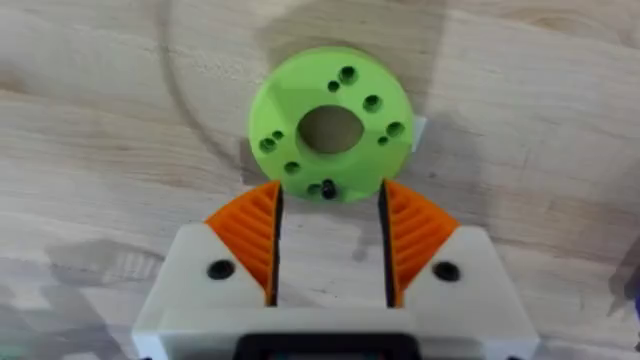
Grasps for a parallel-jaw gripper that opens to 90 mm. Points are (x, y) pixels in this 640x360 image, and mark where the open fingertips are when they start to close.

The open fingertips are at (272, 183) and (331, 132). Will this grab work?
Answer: Yes

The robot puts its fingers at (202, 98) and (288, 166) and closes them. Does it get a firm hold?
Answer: No

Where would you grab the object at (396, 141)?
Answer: [[235, 121], [324, 123]]

